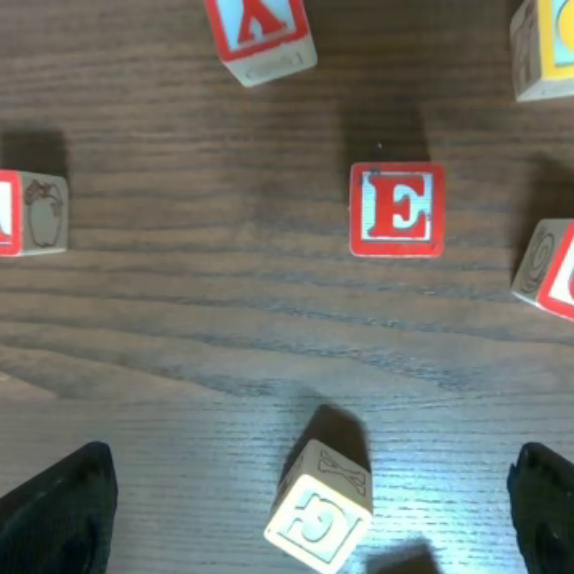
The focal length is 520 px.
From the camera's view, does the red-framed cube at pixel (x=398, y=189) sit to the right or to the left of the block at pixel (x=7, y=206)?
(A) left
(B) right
B
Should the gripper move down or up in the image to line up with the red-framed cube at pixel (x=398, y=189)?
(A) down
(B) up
B
